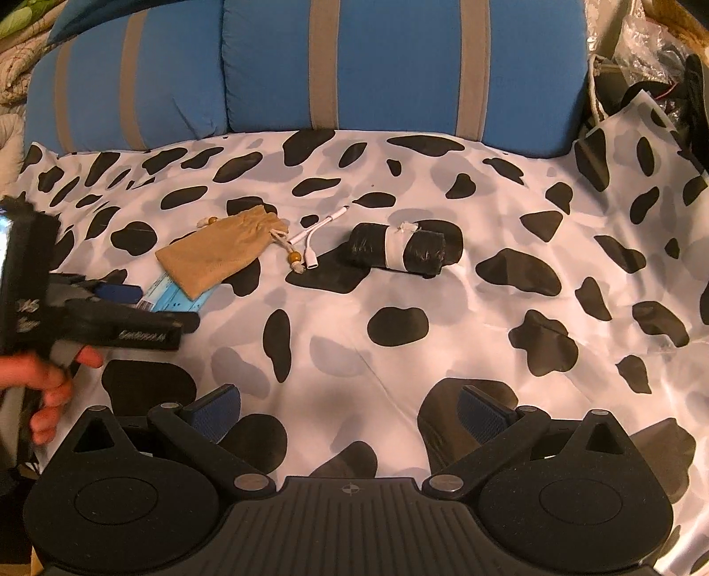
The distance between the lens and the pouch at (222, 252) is 30.1 cm.
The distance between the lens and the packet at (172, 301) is 28.1 cm.
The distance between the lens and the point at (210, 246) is 30.9 cm.
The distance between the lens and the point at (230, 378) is 24.8 cm.
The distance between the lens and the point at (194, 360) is 25.9 cm.
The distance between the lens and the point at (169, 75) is 41.1 cm.
